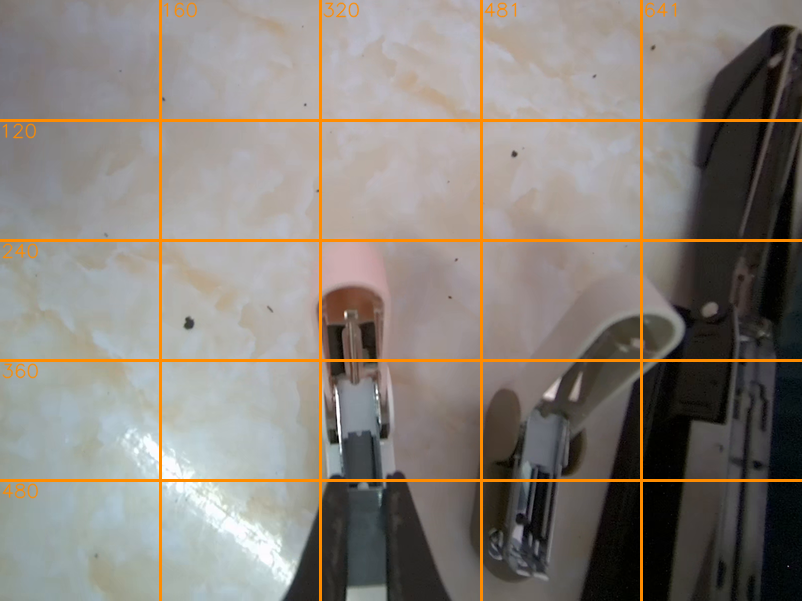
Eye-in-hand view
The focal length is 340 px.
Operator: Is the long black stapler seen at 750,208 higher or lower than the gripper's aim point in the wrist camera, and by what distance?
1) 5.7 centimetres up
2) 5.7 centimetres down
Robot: 1) 5.7 centimetres up
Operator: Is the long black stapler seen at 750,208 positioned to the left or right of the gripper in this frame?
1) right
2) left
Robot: 1) right
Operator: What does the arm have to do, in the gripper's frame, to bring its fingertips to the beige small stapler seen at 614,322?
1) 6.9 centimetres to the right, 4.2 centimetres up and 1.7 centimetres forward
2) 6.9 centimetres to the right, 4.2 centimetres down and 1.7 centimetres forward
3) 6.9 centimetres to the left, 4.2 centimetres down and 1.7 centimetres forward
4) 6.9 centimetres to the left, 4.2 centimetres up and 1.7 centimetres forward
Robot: 1) 6.9 centimetres to the right, 4.2 centimetres up and 1.7 centimetres forward
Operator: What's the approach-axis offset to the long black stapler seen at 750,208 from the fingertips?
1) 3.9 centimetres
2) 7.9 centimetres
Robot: 2) 7.9 centimetres
